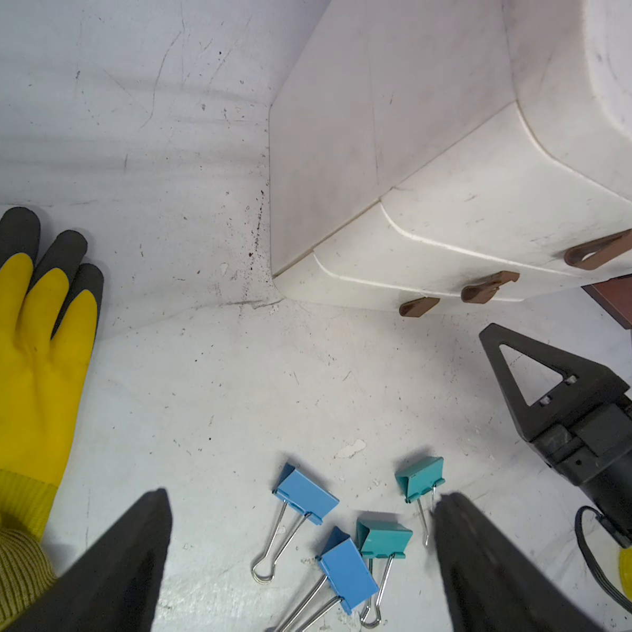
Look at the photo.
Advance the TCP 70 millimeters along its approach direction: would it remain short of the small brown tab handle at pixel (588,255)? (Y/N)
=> Y
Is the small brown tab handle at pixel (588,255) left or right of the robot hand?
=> Going by the photo, right.
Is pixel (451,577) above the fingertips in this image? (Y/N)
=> N.
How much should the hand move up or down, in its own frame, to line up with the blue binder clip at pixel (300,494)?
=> Move 16.9 centimeters down.
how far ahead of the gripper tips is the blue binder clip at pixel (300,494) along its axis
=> Approximately 13.4 centimeters.
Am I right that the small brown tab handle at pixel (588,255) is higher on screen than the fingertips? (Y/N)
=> Y.
